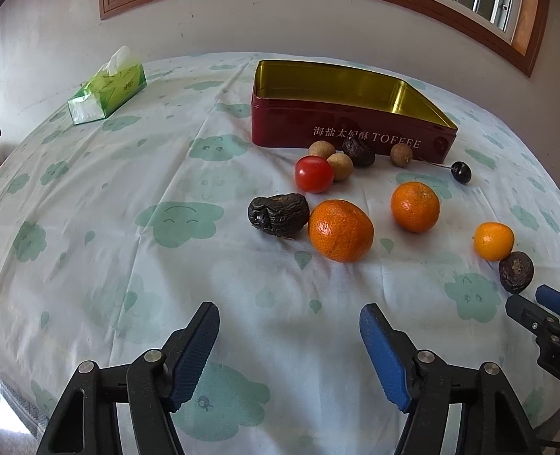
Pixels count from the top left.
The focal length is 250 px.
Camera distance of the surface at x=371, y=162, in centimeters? 21.7 cm
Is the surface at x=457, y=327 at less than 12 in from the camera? yes
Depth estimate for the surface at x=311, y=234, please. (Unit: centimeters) 14.8 cm
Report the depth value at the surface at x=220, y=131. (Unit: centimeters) 25.4 cm
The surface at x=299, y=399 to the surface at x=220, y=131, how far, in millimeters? 256 mm
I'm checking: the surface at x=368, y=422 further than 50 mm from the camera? yes
